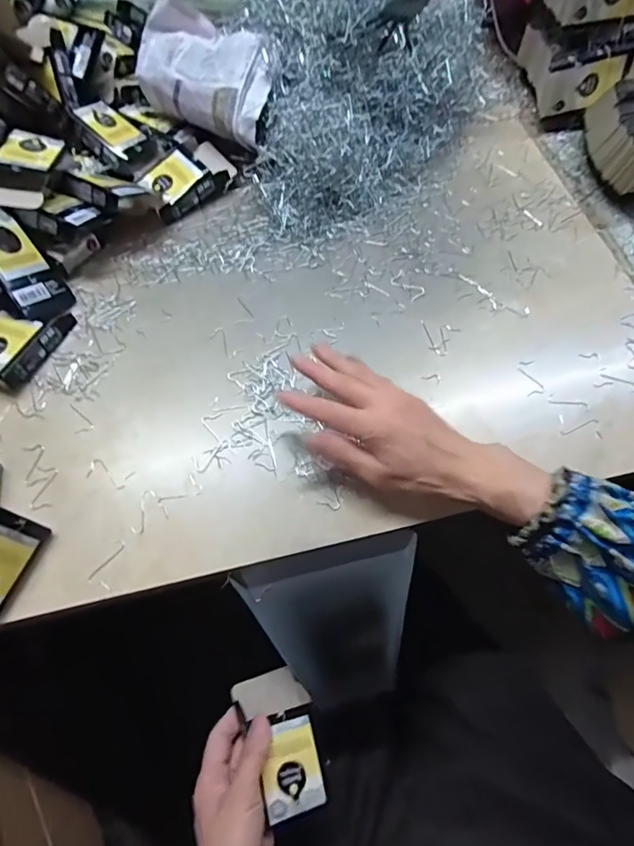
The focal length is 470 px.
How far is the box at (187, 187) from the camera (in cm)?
51.2
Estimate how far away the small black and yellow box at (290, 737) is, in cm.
38.4
